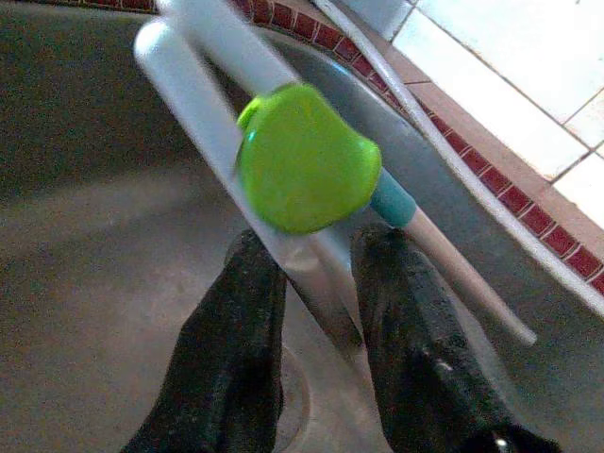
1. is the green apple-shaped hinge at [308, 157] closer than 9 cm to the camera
Yes
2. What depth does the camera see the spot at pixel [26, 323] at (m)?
About 0.234 m
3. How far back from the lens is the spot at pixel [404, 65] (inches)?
About 13.3 in
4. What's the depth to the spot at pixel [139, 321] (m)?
About 0.259 m
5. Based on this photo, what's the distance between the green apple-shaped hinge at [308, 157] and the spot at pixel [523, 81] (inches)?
About 12.4 in
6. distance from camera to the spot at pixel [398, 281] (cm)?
About 7.0 cm
